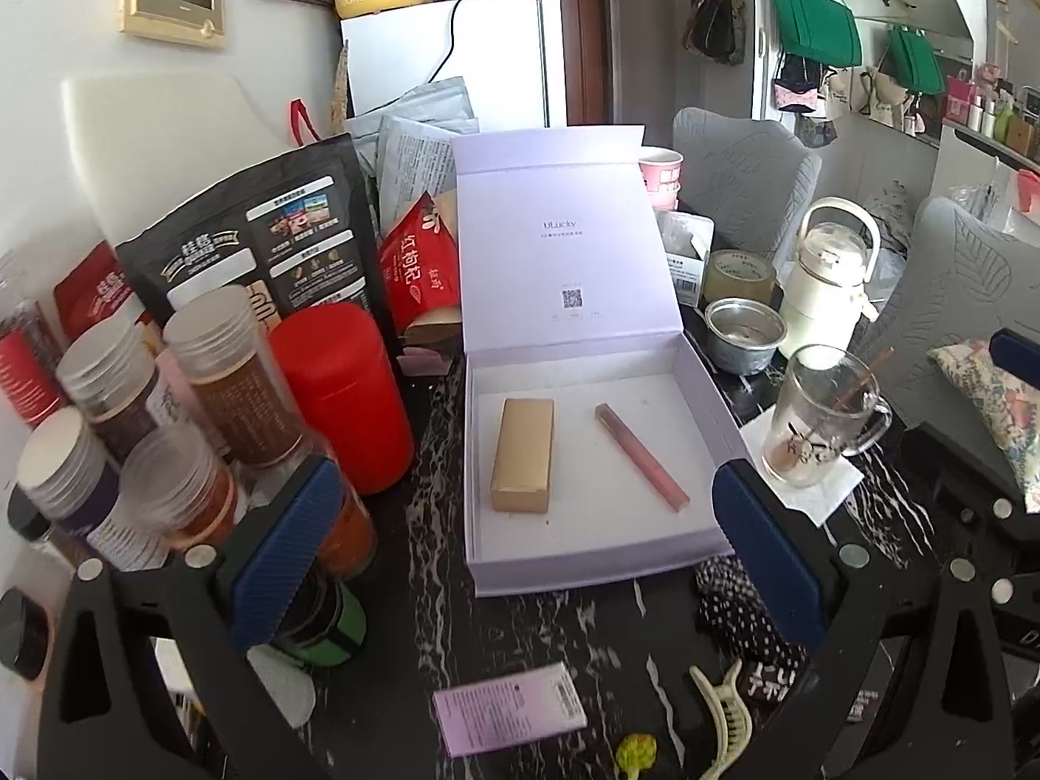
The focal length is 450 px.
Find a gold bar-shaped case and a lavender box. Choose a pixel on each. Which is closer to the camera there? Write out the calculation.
Gold bar-shaped case: at (522, 454), depth ≈ 35.4 cm
Lavender box: at (584, 554), depth ≈ 26.6 cm
Compare the depths: 26.6 < 35.4
Closer: lavender box
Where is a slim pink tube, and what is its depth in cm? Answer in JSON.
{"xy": [642, 456], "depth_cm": 37.4}
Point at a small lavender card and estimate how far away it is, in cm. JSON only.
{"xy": [511, 710], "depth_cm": 20.8}
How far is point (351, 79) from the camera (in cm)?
87.3
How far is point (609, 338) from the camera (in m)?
0.442
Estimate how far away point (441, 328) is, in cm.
46.8
